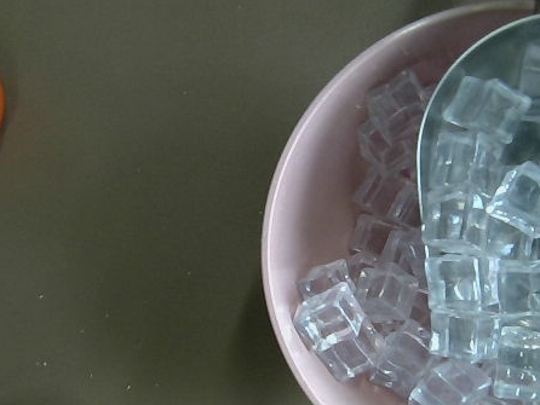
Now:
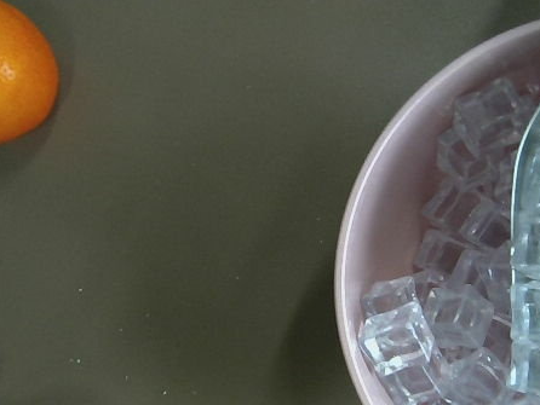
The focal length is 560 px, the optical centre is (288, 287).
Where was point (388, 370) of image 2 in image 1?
[324, 347]
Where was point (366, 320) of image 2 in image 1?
[303, 302]
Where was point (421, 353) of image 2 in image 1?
[351, 329]
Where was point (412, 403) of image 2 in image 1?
[350, 375]
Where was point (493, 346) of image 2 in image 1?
[423, 317]
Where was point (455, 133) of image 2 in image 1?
[371, 124]
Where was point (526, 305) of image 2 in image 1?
[441, 276]
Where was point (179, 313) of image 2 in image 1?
[137, 311]
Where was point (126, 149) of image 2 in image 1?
[74, 160]
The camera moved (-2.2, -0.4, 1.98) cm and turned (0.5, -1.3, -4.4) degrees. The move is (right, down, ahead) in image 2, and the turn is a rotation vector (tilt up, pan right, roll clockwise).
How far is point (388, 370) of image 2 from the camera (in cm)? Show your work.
In image 1: (324, 347)
Lens distortion: small
Without the rotation = (324, 347) rotated by (-0.5, 1.3, 4.4) degrees = (332, 355)
Shift in x = 332 − 388 = -56 px
Pixels from centre = 332 − 288 = 44 px
Depth = (focal length × move right − pixels from centre × move ahead) / shift = (560 × (-2.2) − 44 × 1.98) / (-56) = (-1232 − 87.12) / (-56) = -1319.12 / (-56) = 23.6 cm
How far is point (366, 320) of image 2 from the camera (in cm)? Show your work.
In image 1: (303, 302)
Lens distortion: small
Without the rotation = (303, 302) rotated by (-0.5, 1.3, 4.4) degrees = (314, 308)
Shift in x = 314 − 366 = -52 px
Pixels from centre = 314 − 288 = 26 px
Depth = (focal length × move right − pixels from centre × move ahead) / shift = (560 × (-2.2) − 26 × 1.98) / (-52) = (-1232 − 51.48) / (-52) = -1283.48 / (-52) = 24.7 cm
